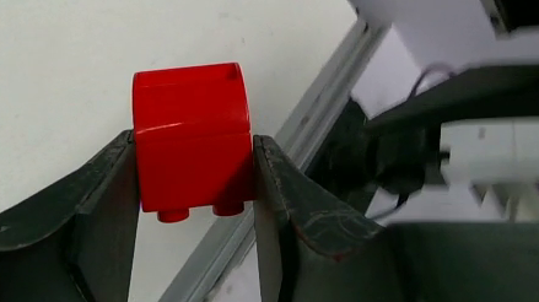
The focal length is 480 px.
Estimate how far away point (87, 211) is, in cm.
8.6
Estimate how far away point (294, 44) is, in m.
0.609
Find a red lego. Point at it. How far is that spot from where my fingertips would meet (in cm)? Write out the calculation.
Where the fingertips would meet: at (198, 144), depth ≈ 14.9 cm
Red lego: at (190, 111), depth ≈ 13.4 cm
Forward = object depth - fingertip depth = 13.4 - 14.9 = -1.5 cm
Right of the fingertips ≈ -0.1 cm
Down from the fingertips ≈ -1.1 cm
Distance = √(forward² + right² + down²) = √((-1.5)² + (-0.1)² + (-1.1)²) = 1.9 cm
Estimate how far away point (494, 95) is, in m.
0.199
